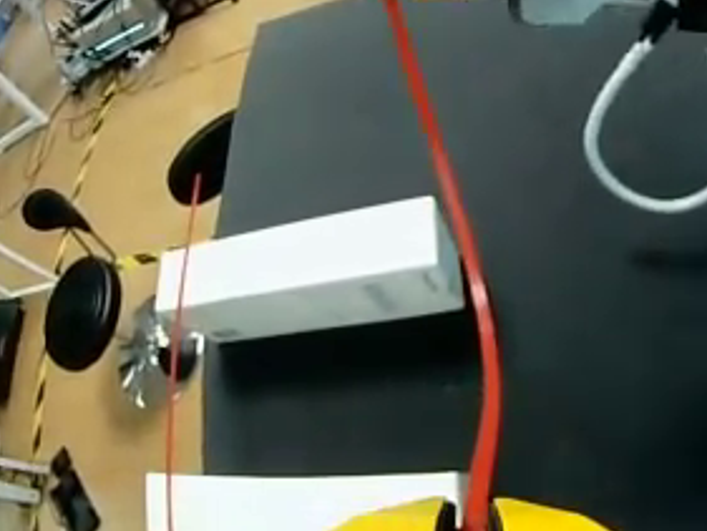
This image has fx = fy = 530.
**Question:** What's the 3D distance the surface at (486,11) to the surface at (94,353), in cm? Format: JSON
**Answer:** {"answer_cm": 121.1}

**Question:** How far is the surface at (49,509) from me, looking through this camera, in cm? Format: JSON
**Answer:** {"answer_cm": 159.9}

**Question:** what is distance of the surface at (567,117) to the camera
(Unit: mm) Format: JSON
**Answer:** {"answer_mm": 538}

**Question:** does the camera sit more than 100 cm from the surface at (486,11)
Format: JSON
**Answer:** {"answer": false}

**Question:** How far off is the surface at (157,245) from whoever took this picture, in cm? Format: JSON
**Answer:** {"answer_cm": 185.7}

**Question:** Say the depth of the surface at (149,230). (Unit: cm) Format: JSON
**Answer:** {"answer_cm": 190.8}

